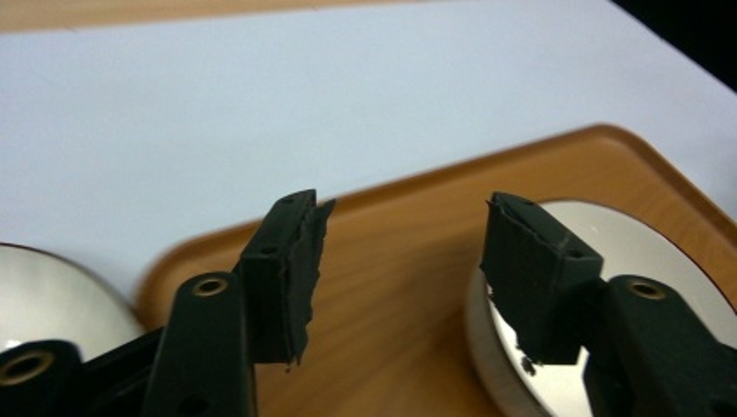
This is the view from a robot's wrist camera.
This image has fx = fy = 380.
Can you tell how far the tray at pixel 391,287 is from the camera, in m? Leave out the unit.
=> 0.208
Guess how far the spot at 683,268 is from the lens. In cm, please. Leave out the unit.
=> 16.1
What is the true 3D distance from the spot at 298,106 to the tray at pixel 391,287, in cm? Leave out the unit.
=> 15.4
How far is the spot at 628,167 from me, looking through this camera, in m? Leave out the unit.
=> 0.304
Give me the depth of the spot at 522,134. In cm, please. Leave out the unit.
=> 30.7
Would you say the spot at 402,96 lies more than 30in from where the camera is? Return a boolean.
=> False
